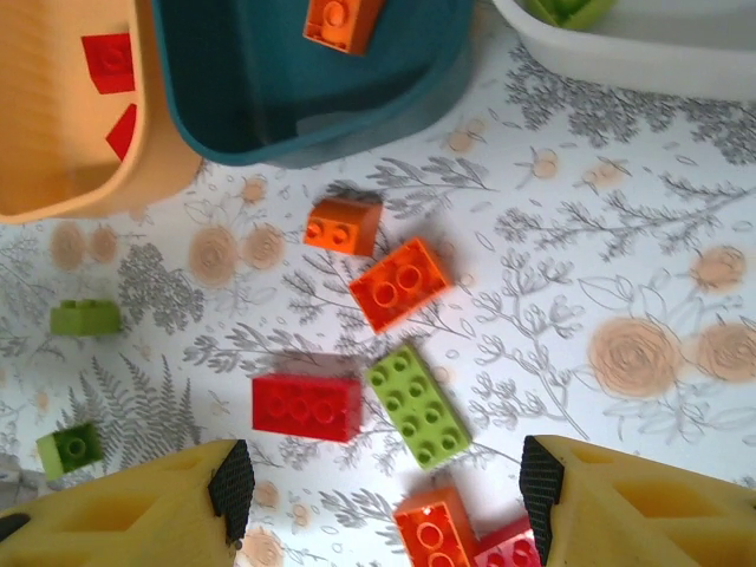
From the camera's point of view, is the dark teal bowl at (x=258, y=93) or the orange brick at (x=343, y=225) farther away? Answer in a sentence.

For the orange brick at (x=343, y=225) versus the dark teal bowl at (x=258, y=93), the deeper object is the dark teal bowl.

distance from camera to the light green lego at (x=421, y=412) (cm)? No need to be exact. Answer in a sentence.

The light green lego at (x=421, y=412) lies at roughly 25 cm from the camera.

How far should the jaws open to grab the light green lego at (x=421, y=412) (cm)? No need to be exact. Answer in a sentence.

The width of the light green lego at (x=421, y=412) is 3 cm.

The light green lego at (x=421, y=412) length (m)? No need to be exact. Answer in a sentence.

Taking its longest dimension, the light green lego at (x=421, y=412) measures about 0.06 m.

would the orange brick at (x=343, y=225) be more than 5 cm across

nope

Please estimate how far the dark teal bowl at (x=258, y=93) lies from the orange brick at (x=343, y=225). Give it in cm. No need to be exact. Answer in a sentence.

The straight-line distance between the dark teal bowl at (x=258, y=93) and the orange brick at (x=343, y=225) is 12 cm.

